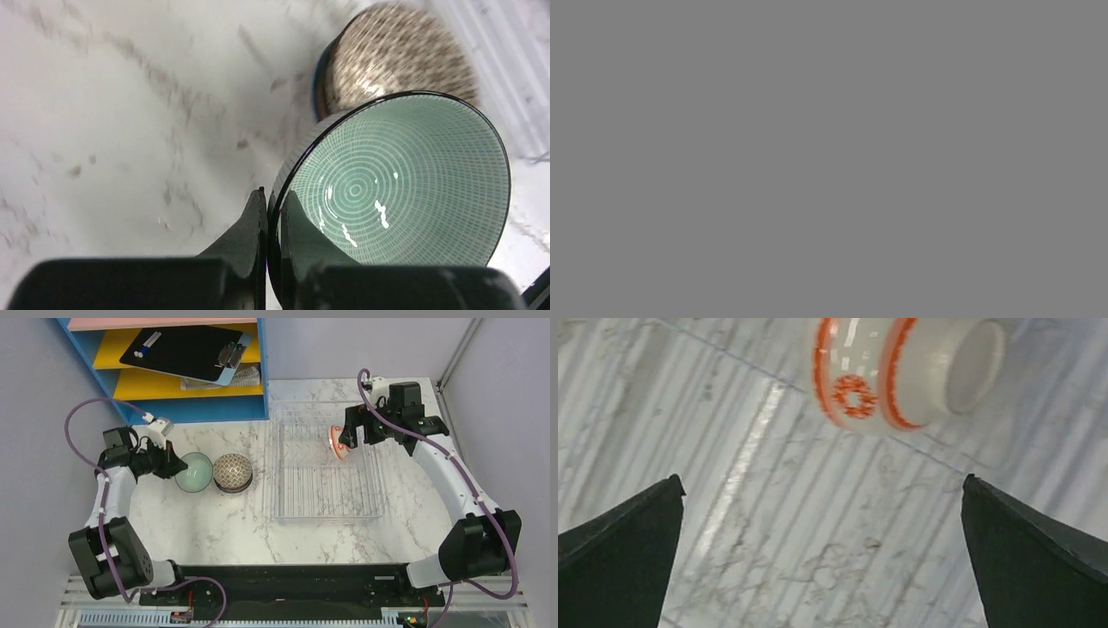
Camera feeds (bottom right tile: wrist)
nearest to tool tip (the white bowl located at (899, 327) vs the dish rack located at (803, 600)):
The white bowl
